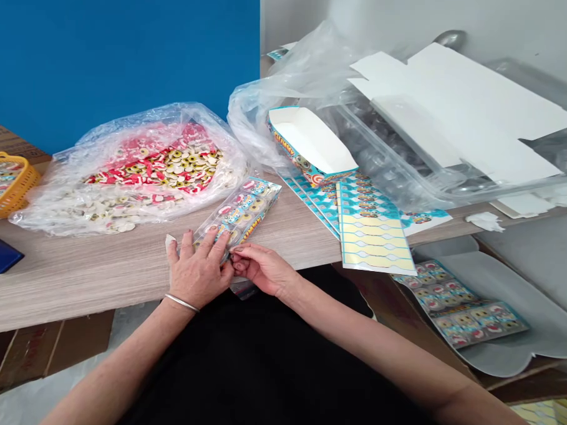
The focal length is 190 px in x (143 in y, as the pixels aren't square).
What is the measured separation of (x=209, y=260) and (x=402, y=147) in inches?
19.23

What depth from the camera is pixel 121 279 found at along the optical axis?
0.329m

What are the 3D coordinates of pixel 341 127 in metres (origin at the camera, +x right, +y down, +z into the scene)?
(0.139, -0.285, 0.543)

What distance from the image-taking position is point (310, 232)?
1.443 ft

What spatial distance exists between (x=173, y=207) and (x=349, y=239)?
1.294 feet

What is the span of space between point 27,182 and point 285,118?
0.695 meters

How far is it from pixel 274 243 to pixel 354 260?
154mm

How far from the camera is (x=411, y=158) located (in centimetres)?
46.1

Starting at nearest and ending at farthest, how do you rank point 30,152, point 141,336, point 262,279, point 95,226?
point 141,336
point 262,279
point 95,226
point 30,152

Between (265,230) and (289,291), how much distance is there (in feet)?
0.565

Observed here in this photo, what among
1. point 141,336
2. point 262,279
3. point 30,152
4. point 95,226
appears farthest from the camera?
point 30,152

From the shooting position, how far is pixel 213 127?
16.47 inches

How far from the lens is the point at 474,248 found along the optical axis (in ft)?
2.279

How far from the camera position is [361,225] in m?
0.453

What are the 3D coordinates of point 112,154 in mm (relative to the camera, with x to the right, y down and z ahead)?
(-425, -194, 405)

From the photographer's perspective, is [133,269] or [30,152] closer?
[133,269]

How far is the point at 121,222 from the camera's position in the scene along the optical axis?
0.379 meters

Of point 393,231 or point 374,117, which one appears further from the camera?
point 374,117

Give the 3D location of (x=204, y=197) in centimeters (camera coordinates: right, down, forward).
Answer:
(-17.3, -4.4, 39.8)

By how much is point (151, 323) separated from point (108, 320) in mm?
991

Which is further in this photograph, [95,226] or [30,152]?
[30,152]

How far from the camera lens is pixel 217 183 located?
1.428 feet

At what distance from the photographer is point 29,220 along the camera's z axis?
1.005 ft
